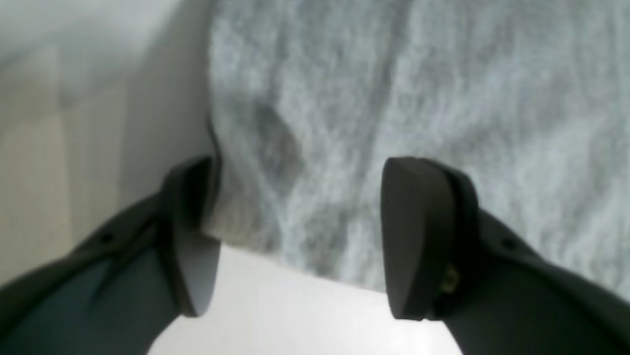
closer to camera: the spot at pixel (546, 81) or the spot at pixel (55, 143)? The spot at pixel (55, 143) is closest.
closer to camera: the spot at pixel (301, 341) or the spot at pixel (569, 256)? The spot at pixel (301, 341) is closest.
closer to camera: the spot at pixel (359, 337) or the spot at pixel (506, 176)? The spot at pixel (359, 337) is closest.
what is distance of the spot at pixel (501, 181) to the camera It's roughly 171mm from the lens.
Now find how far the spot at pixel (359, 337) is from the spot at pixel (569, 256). roughly 120mm
